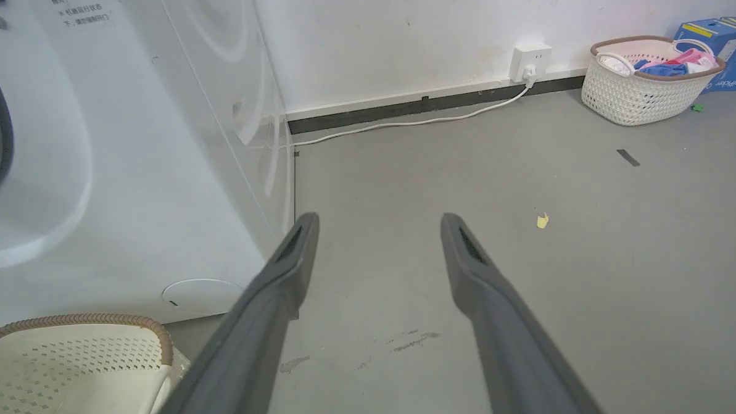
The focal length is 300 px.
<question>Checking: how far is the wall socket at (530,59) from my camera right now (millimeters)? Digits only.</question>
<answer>796</answer>
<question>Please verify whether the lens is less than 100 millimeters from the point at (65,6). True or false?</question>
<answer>False.</answer>
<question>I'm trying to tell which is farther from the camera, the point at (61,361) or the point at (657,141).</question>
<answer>point at (657,141)</answer>
